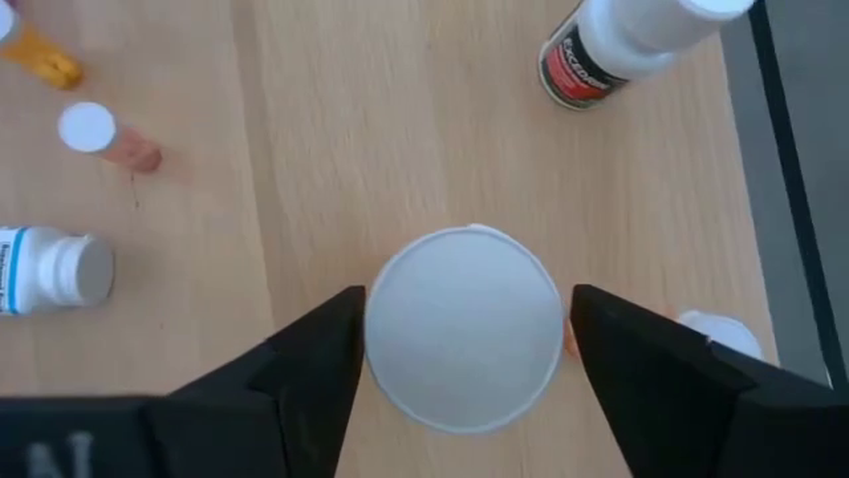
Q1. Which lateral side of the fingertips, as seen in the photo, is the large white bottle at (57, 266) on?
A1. Left

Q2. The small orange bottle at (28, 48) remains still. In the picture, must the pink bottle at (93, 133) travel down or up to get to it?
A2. Up

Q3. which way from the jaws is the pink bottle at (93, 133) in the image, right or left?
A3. Left

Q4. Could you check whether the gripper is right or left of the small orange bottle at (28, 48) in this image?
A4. Right

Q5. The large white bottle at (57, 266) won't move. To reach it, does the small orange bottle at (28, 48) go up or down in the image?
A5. Down

